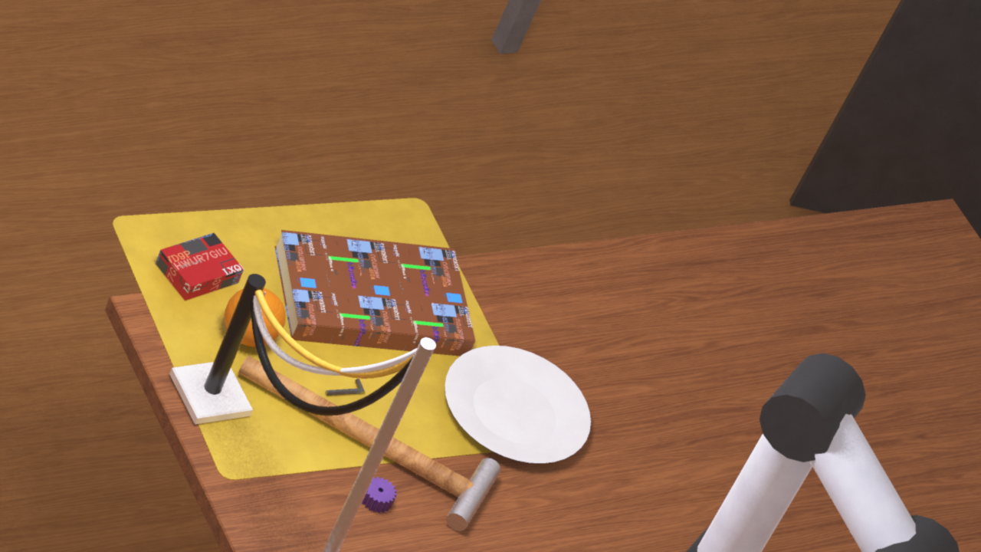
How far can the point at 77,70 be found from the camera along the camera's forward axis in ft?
16.810

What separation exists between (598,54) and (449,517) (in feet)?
6.180

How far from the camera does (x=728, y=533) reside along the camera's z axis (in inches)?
145.83

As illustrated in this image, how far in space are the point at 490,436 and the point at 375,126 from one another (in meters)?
1.381

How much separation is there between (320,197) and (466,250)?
246 mm

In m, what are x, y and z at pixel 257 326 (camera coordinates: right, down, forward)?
(-0.270, 0.058, 3.750)

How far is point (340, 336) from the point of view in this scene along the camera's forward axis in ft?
13.122

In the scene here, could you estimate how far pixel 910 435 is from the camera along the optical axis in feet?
13.943

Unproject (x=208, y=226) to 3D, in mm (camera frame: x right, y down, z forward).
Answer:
(-355, -62, 4080)

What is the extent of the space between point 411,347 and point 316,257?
16.5cm

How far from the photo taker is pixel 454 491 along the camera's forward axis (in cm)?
388.4

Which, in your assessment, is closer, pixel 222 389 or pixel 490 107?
pixel 222 389

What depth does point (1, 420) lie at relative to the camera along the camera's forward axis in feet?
14.980

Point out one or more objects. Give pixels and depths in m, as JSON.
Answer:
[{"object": "gear", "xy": [379, 495], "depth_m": 3.832}, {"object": "book", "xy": [373, 293], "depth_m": 4.050}]

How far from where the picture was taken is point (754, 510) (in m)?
3.667

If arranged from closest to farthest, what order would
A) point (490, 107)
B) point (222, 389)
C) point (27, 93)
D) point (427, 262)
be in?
point (222, 389) < point (427, 262) < point (27, 93) < point (490, 107)

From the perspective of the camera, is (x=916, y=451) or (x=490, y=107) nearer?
(x=916, y=451)

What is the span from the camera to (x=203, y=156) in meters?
5.083
